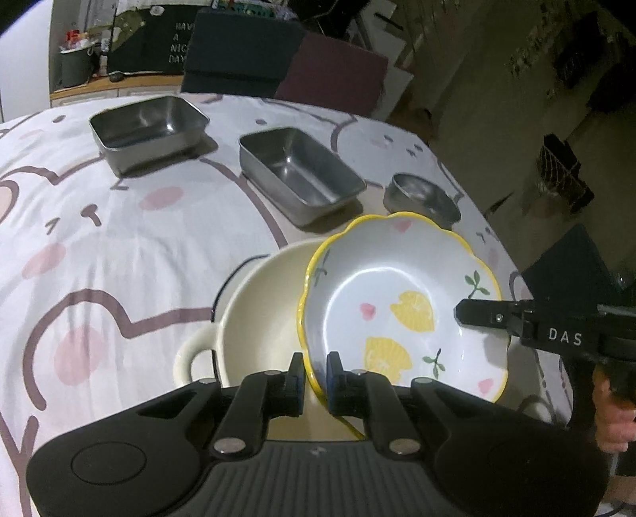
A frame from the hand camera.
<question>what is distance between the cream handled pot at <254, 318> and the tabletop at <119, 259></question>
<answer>The distance is about 14.7 centimeters.</answer>
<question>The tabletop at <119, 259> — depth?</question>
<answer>Around 22.3 centimeters.</answer>
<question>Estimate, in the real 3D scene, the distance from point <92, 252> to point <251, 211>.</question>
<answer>Roughly 17.1 centimeters in a straight line.</answer>
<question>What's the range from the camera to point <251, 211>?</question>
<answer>Depth: 30.8 centimeters.</answer>
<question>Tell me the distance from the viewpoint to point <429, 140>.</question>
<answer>It's 268.8 centimeters away.</answer>
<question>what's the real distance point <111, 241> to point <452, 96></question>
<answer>Roughly 328.2 centimeters in a straight line.</answer>
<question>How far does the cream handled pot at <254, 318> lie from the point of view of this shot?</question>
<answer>19.1 centimeters.</answer>
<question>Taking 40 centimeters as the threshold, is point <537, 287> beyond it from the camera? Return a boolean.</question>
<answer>true</answer>
